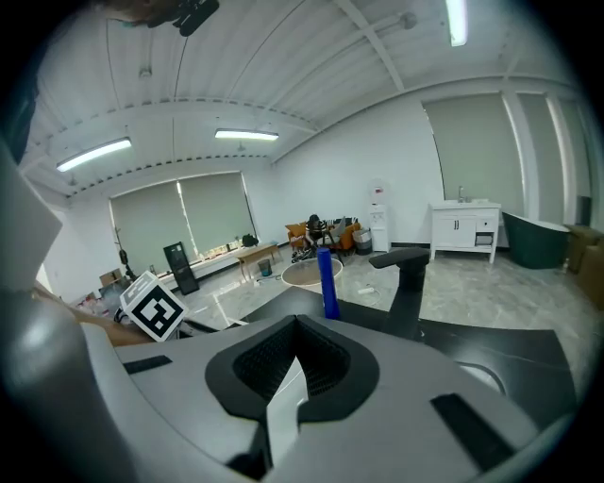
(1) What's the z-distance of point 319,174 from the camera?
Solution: approx. 3.04 m
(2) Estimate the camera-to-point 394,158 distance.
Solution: approx. 1.90 m
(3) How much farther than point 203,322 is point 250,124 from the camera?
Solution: approx. 0.57 m
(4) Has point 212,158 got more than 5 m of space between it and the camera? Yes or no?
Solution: no
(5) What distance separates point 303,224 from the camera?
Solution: approx. 3.58 m
